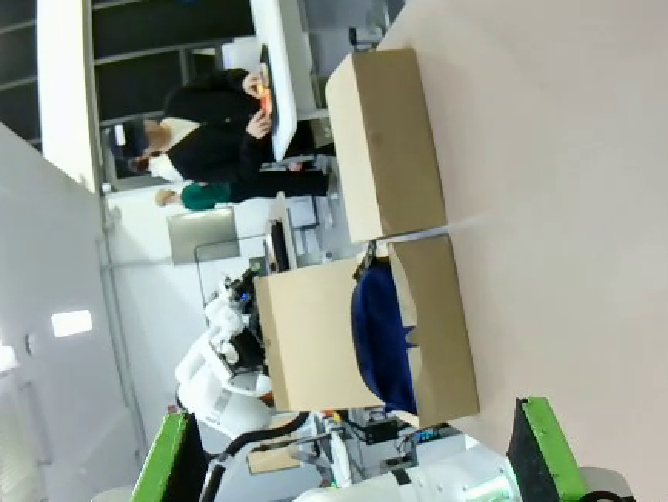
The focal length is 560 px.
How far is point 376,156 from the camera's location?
0.695 metres

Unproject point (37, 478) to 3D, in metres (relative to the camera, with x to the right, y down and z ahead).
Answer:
(-1.764, 1.338, 2.842)

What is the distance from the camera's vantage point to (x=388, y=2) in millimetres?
1995

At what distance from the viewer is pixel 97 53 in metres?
5.336

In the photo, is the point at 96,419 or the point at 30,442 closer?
the point at 30,442

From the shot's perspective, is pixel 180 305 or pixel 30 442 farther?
pixel 180 305

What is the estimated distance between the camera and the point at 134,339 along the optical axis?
560.7cm

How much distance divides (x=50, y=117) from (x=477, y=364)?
5375 millimetres

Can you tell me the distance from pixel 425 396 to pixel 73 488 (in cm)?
356.0

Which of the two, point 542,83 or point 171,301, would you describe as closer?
point 542,83

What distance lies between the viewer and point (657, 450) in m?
0.361

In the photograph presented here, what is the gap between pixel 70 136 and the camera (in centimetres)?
500.2

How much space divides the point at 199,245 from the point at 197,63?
193.8 centimetres

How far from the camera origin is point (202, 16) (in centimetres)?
561.8

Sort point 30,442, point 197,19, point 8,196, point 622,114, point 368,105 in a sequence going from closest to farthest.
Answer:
point 622,114, point 368,105, point 30,442, point 8,196, point 197,19

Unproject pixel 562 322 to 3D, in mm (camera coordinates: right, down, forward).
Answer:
(208, 63, 481)

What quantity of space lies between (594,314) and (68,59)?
569.6 centimetres

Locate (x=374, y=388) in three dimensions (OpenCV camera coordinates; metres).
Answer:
(0.056, 0.188, 0.753)

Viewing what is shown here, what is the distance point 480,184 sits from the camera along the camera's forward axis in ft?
1.983

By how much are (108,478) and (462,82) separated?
181.32 inches

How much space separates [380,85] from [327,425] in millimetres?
2158

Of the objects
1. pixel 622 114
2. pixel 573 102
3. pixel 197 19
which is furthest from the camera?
pixel 197 19

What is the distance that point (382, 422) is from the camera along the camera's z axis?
241.7cm
